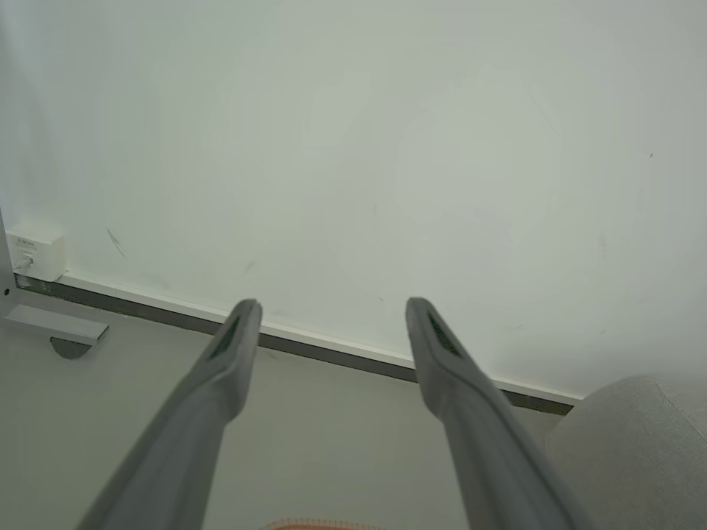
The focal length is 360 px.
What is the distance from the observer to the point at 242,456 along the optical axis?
56.3 centimetres

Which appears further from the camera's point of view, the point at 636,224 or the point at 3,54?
the point at 636,224

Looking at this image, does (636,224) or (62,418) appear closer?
(62,418)

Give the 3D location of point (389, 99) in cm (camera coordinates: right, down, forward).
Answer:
(5.6, -25.5, 56.5)

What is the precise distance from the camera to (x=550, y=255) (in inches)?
27.47

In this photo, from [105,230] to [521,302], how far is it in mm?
835

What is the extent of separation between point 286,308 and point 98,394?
0.37 metres

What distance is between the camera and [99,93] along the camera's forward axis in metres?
0.54

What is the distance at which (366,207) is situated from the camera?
646 millimetres

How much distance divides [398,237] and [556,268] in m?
0.31

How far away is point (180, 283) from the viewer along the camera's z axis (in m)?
0.71

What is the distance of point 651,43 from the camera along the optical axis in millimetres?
537

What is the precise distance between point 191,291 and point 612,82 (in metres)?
0.81

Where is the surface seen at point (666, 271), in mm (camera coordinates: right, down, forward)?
(605, 12, 717)

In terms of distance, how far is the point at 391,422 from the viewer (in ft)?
2.38

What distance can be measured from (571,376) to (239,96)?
91.1 cm

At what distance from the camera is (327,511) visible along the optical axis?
532mm

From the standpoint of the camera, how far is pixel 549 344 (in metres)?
0.80

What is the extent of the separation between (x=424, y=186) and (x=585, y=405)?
0.45 meters

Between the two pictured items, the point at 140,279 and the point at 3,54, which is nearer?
the point at 3,54

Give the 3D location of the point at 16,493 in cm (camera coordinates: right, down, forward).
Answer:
(-44.7, 30.4, 40.9)
